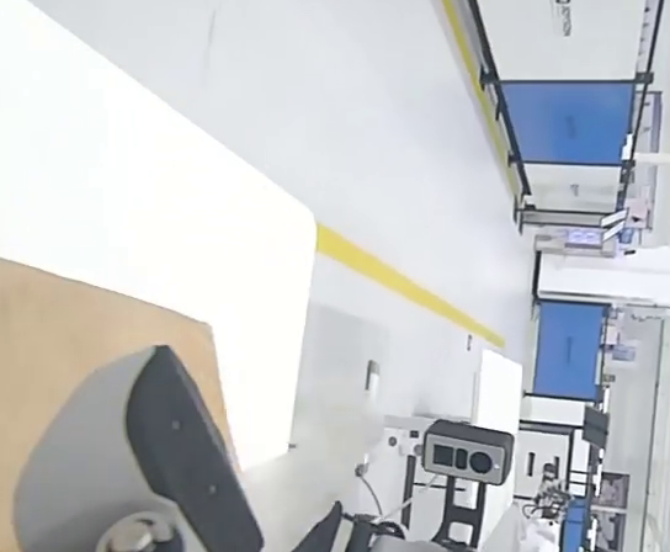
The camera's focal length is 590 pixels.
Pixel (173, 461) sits 95 mm from the camera.
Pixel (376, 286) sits 2663 mm from the camera.
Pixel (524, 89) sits 4102 mm from the camera.
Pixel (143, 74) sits 1428 mm from the camera.
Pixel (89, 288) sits 241 mm from the camera.
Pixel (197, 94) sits 1588 mm from the camera.
